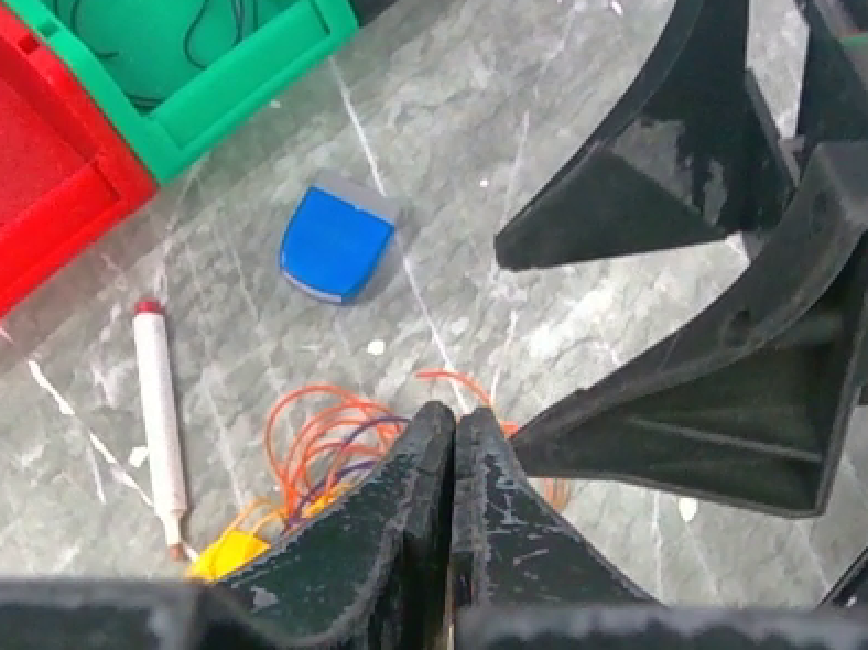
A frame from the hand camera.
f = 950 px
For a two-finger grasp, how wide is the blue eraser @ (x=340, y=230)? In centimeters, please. Approx. 4.4 centimeters
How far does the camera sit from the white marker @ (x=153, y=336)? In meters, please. Approx. 0.413 meters
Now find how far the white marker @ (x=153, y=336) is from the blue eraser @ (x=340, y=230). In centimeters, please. Approx. 9.3 centimeters
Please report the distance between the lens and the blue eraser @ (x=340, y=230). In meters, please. Approx. 0.427 meters
